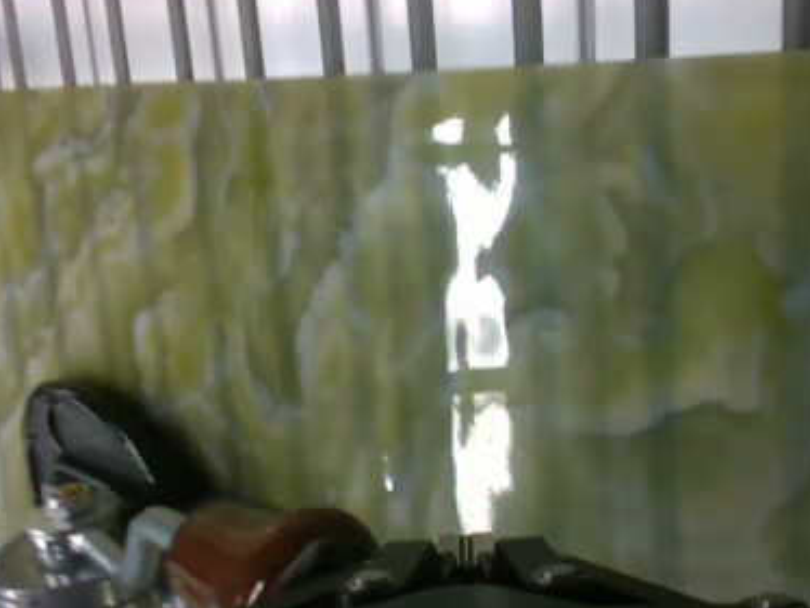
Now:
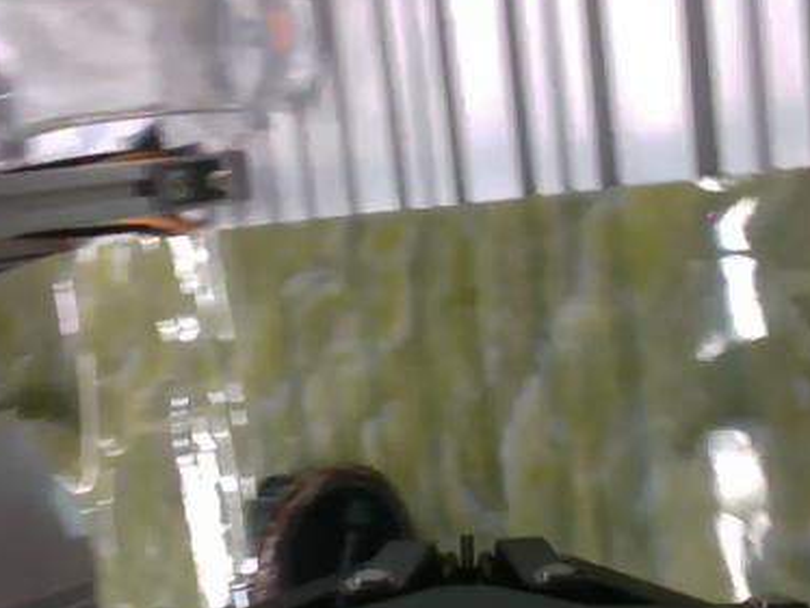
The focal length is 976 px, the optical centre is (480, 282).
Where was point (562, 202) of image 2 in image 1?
[370, 83]
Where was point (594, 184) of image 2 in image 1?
[406, 67]
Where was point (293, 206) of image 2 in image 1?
[46, 70]
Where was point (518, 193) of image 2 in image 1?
[322, 71]
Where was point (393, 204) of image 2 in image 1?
[173, 75]
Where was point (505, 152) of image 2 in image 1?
[312, 27]
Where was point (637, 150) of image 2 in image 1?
[455, 34]
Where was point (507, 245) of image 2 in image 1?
[308, 126]
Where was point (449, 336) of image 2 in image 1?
[237, 222]
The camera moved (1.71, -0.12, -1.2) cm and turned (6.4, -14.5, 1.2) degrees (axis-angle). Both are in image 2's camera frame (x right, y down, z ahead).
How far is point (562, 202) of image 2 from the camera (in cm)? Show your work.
In image 1: (370, 83)
Lens distortion: small
With the camera's turn undone = (370, 83) rotated by (-6.4, 14.5, -1.2) degrees = (615, 194)
Shift in x = 615 − 562 = 53 px
Pixels from centre = 615 − 480 = 135 px
Depth = (focal length × move right − pixels from centre × move ahead) ÷ shift = (976 × 1.71 − 135 × (-1.2)) ÷ 53 = (1668.96 − (-162)) ÷ 53 = 1830.96 ÷ 53 = 34.5 cm
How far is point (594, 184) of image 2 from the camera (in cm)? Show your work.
In image 1: (406, 67)
Lens distortion: small
With the camera's turn undone = (406, 67) rotated by (-6.4, 14.5, -1.2) degrees = (651, 177)
Shift in x = 651 − 594 = 57 px
Pixels from centre = 651 − 480 = 171 px
Depth = (focal length × move right − pixels from centre × move ahead) ÷ shift = (976 × 1.71 − 171 × (-1.2)) ÷ 57 = (1668.96 − (-205.2)) ÷ 57 = 1874.16 ÷ 57 = 32.9 cm
